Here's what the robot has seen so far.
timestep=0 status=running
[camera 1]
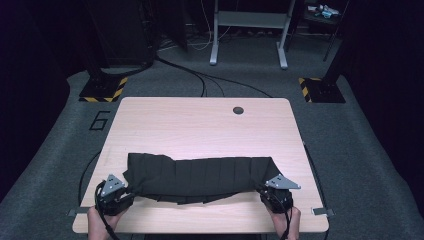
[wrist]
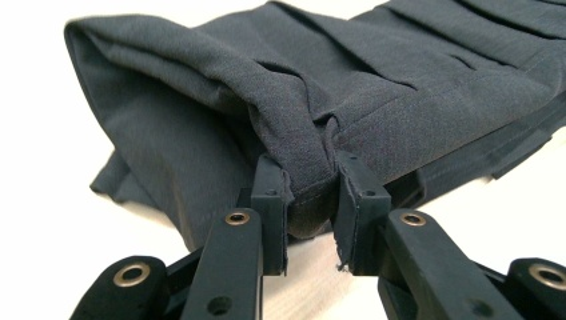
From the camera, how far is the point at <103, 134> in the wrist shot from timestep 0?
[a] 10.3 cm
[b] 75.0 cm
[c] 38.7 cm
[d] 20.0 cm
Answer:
[d] 20.0 cm
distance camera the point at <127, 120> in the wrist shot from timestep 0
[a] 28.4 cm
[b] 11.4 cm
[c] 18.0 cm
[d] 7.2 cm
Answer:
[c] 18.0 cm
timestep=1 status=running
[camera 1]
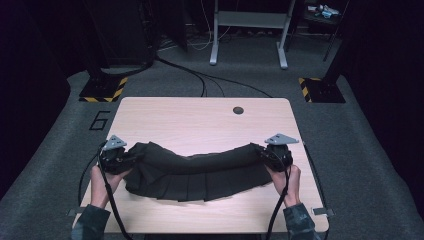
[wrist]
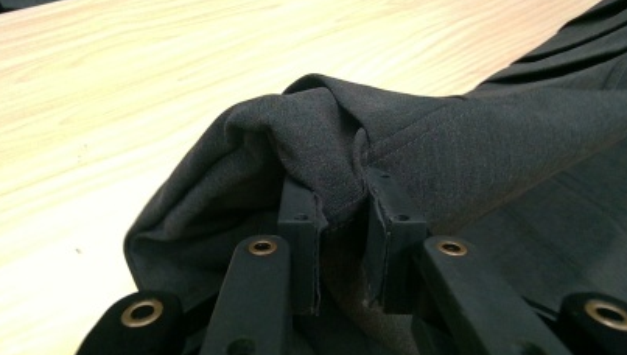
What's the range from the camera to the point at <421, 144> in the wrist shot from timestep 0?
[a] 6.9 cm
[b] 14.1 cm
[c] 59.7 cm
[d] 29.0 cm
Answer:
[b] 14.1 cm
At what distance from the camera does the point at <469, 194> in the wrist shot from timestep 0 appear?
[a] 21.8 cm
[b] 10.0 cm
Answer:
[a] 21.8 cm
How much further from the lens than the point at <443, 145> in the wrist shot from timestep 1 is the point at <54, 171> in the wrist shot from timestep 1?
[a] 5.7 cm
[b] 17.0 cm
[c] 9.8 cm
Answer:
[c] 9.8 cm
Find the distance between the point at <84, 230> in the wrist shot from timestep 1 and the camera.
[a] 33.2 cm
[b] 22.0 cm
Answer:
[b] 22.0 cm
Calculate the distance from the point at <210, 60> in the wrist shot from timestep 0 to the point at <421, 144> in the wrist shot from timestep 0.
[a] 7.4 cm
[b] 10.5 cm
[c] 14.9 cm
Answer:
[b] 10.5 cm
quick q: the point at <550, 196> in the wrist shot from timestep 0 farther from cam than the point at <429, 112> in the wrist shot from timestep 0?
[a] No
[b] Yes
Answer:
[b] Yes
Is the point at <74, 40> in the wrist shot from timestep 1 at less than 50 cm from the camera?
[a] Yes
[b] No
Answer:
[a] Yes
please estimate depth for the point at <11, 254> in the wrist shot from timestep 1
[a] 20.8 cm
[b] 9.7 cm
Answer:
[a] 20.8 cm
